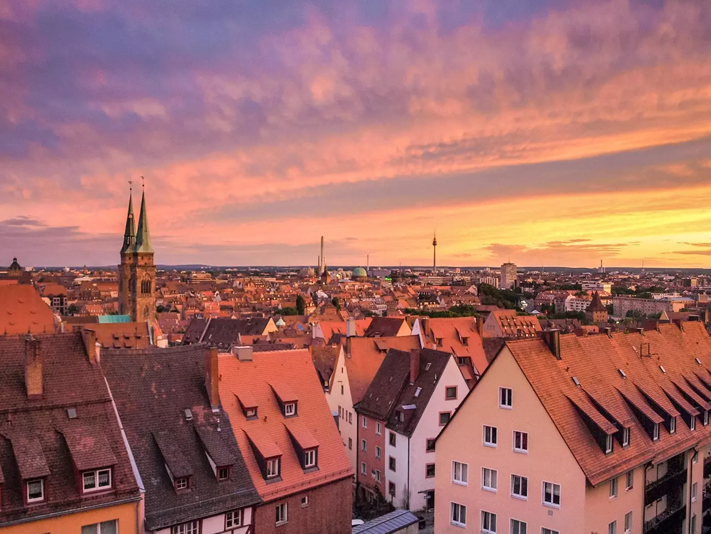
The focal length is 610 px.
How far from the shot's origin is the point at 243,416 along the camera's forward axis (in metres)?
28.9

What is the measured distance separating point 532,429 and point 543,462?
145cm

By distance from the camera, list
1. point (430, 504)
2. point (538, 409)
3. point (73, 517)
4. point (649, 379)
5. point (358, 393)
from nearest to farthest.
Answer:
point (73, 517) < point (538, 409) < point (649, 379) < point (430, 504) < point (358, 393)

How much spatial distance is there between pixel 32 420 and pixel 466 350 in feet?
149

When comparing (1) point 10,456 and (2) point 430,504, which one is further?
(2) point 430,504

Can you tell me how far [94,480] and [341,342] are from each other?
3288 cm

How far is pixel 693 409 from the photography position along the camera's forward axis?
3399 cm

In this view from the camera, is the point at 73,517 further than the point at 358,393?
No

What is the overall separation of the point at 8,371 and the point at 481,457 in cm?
2094

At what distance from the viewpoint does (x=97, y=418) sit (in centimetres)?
2408

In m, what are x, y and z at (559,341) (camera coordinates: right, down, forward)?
(10.14, 3.74, 30.32)

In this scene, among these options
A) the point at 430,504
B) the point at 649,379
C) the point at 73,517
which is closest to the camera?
the point at 73,517

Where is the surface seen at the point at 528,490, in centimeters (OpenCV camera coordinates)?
(769, 994, 2680)

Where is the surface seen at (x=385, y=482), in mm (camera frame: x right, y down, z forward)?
(2158, 15371, 42791)

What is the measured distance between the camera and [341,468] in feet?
98.5

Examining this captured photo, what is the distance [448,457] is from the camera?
30239 mm

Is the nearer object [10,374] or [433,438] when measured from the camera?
[10,374]

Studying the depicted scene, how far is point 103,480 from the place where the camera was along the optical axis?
2250cm

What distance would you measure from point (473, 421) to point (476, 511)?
421 cm

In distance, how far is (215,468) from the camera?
25599mm

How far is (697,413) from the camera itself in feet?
113

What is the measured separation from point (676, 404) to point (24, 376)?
32705 millimetres

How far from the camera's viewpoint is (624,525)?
90.3 feet
